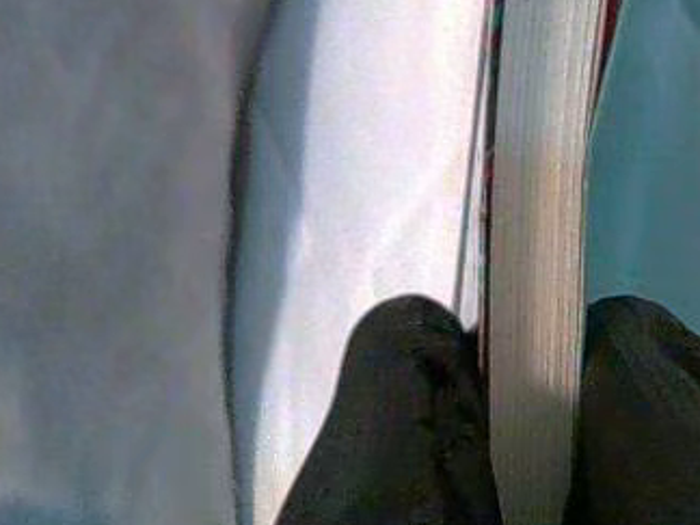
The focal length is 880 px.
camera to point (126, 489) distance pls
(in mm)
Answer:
Approximately 295 mm.
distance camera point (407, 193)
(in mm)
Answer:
Looks like 268 mm.
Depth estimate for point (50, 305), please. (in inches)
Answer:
It's about 10.5 in away.
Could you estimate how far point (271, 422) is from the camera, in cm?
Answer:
It's roughly 31.1 cm from the lens.
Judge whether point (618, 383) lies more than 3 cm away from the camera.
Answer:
yep
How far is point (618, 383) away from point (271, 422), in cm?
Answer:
roughly 25.0 cm
